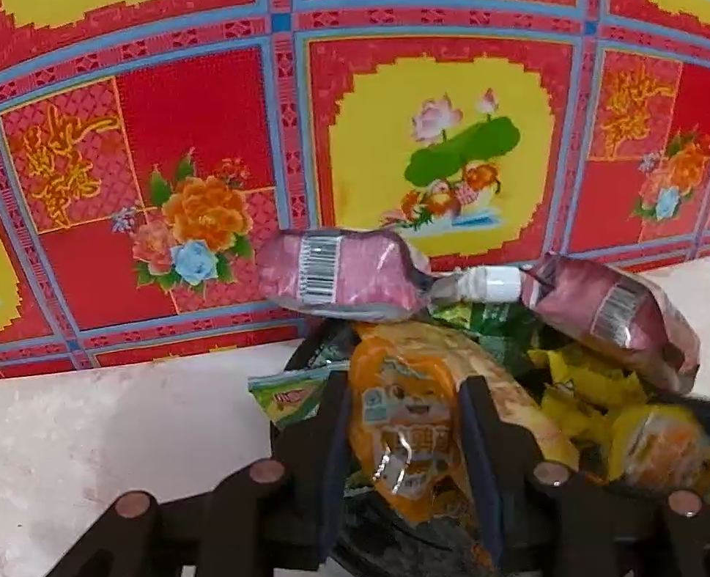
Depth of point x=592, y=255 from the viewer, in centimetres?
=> 25.8 centimetres
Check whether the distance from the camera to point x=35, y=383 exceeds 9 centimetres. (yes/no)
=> yes
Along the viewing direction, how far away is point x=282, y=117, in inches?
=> 7.1 inches
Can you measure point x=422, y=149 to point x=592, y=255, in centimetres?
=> 14.2 centimetres
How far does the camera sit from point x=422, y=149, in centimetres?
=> 20.0 centimetres
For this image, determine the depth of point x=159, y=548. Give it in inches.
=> 2.6 inches
